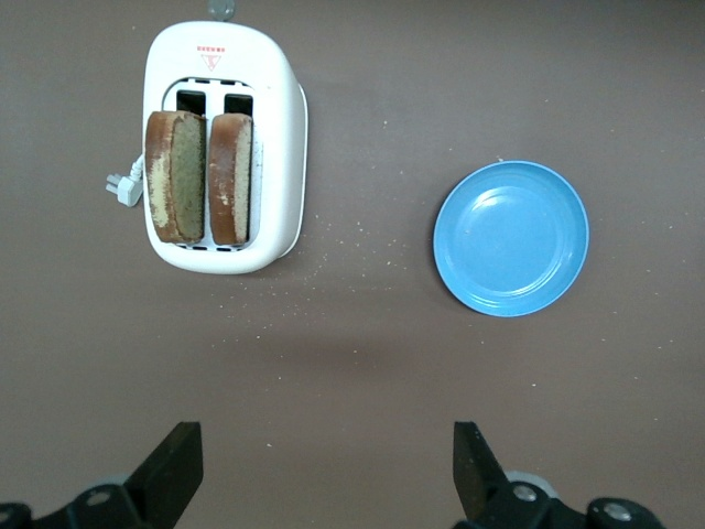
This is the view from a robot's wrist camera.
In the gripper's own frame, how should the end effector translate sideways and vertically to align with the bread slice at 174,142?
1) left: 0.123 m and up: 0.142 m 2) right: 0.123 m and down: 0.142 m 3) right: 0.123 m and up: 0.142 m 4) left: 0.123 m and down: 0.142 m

1) left: 0.123 m and up: 0.142 m

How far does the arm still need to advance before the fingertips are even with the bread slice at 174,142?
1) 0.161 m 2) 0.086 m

1) 0.161 m

